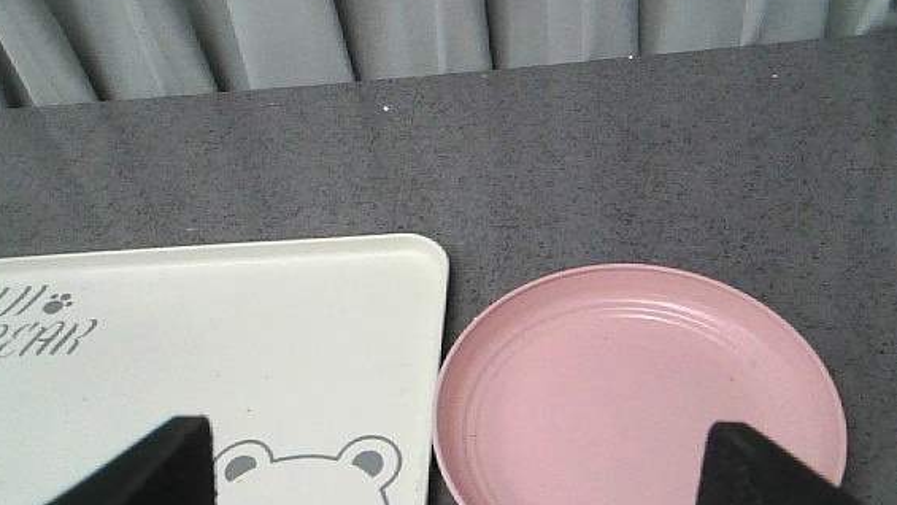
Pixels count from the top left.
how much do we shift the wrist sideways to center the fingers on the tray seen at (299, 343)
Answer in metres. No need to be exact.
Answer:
Left by 0.10 m
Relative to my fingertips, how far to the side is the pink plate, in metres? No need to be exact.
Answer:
Right by 0.07 m
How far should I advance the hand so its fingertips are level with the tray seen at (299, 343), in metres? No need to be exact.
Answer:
0.34 m
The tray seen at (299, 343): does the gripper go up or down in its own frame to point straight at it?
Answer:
Down
